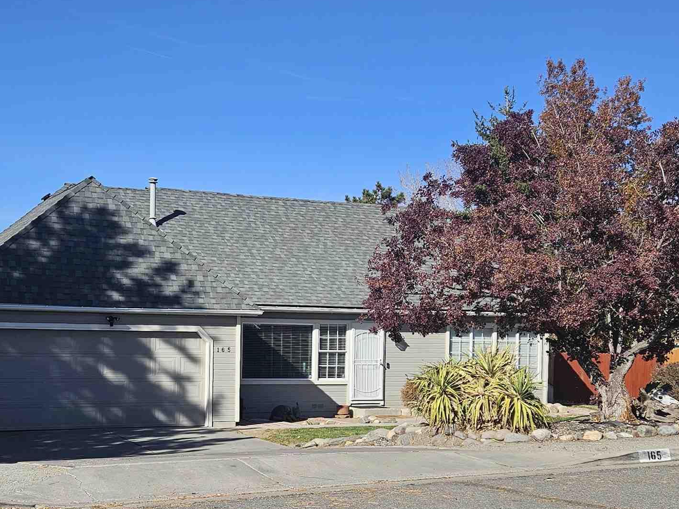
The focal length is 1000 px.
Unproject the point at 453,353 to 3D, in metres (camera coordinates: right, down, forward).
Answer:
(2.87, 2.55, 25.75)

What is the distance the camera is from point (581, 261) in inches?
668

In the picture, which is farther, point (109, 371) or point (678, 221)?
point (109, 371)

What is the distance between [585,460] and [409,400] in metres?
9.11

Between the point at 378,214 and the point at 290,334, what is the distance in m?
6.80

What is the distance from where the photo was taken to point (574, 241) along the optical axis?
1701 centimetres

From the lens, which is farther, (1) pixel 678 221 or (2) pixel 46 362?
(2) pixel 46 362

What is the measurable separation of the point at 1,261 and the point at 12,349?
77.1 inches

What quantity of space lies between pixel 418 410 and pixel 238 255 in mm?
6331

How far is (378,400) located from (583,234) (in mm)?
8852

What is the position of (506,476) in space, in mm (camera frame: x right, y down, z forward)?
(2278, 3062, 13893)

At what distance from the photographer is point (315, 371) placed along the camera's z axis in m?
23.9

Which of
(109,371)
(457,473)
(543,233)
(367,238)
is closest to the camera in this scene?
(457,473)

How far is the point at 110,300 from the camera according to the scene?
67.9ft

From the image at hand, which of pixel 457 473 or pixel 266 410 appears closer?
pixel 457 473

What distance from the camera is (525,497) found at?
11.8m

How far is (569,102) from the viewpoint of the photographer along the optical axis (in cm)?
1825

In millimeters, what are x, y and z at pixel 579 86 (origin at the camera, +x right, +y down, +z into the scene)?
(4101, -2862, 18305)

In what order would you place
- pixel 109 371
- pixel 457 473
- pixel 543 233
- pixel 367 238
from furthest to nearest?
pixel 367 238 > pixel 109 371 > pixel 543 233 > pixel 457 473

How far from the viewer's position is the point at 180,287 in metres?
21.8

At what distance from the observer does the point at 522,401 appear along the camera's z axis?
18.1m

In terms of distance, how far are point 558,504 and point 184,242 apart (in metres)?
15.0

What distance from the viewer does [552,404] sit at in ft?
87.5
